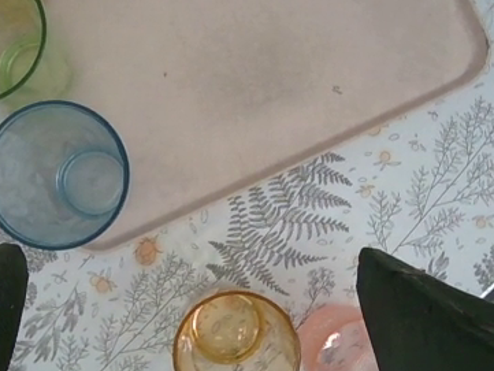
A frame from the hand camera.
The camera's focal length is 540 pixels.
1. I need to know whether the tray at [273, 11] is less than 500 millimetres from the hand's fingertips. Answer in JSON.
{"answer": true}
